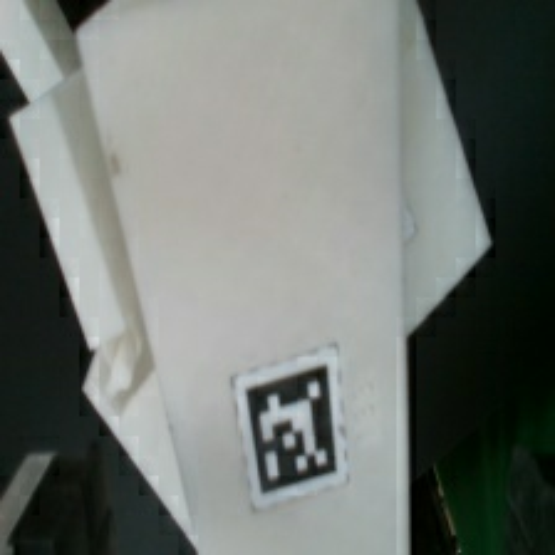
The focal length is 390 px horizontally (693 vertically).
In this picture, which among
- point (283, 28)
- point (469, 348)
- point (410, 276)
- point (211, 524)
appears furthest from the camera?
point (469, 348)

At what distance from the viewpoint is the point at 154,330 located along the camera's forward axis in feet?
0.274

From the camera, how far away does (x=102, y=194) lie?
11.5 centimetres

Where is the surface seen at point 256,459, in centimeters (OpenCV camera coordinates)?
(-0.6, 2.6, 9.7)

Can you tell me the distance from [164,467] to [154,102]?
0.283 feet

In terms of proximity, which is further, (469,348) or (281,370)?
(469,348)

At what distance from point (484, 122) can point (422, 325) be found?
0.301 ft

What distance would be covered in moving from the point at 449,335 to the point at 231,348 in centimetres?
25.9

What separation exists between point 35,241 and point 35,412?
0.077 metres

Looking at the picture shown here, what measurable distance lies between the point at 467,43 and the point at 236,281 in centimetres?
22.5

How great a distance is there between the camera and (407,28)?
0.341 ft

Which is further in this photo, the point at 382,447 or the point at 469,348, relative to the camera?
the point at 469,348

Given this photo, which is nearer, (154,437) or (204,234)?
(204,234)

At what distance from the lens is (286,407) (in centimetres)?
9.4

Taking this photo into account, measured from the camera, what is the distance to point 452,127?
11.1cm

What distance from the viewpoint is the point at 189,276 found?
3.21 inches

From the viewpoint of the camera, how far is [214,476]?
96mm

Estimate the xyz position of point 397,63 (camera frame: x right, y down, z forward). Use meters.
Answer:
(0.022, -0.023, 0.075)

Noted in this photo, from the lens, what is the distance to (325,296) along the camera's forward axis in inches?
3.43

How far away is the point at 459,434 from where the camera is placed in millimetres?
332

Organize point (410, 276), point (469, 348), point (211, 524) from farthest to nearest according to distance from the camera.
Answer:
point (469, 348) > point (410, 276) > point (211, 524)

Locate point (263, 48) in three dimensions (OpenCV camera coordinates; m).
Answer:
(-0.003, -0.023, 0.072)
